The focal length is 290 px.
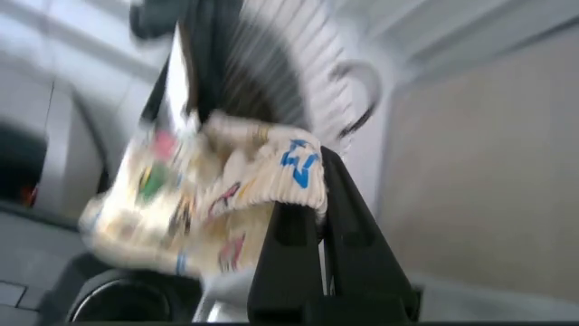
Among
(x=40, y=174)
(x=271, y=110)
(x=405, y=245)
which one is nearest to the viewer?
(x=40, y=174)

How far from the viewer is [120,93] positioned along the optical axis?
2.561 ft

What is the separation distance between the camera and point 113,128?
2.499 feet

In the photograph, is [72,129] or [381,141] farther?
[381,141]

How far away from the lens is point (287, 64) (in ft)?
2.357

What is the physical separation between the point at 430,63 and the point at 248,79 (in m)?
0.969

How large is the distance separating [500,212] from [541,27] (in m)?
0.743

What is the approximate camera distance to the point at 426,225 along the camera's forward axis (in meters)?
0.959

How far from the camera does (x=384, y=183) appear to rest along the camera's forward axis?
115.6 centimetres

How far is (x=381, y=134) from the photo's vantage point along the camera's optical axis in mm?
1224

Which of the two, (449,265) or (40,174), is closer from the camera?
(40,174)

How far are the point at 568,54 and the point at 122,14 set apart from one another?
1279 mm

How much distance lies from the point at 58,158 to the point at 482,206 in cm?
104.1

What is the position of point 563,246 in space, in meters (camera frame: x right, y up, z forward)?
(0.651, -0.195, 0.680)

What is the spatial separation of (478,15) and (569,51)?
0.338 m

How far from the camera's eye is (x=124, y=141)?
2.534 feet

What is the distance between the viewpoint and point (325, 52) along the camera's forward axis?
1.967 ft

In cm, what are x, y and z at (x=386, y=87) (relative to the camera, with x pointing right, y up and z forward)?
(43.9, 33.8, 128.6)

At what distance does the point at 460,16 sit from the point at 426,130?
443 mm

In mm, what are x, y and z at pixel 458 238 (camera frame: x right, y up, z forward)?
(513, -224, 869)

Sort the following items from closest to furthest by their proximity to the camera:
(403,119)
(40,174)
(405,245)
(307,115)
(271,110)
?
(40,174), (307,115), (271,110), (405,245), (403,119)

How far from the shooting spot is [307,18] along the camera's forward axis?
0.614m

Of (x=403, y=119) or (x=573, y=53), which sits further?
(x=403, y=119)
